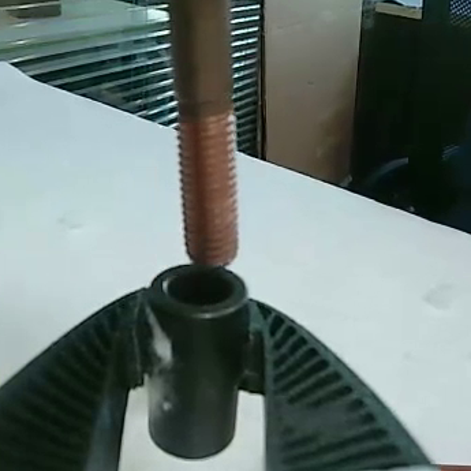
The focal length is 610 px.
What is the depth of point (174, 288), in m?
0.127
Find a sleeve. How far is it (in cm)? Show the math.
Position in the image: (198, 376)
Edges: (194, 265), (200, 457)
Apparent size = sqrt((200 - 194)^2 + (457 - 265)^2) = 192 px
Actual size ≈ 4.1 cm
Distance = focal length * actual size / apparent size = 610 * 4.1 / 192 = 13.0 cm
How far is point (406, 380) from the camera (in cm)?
31.0
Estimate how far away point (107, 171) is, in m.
0.490
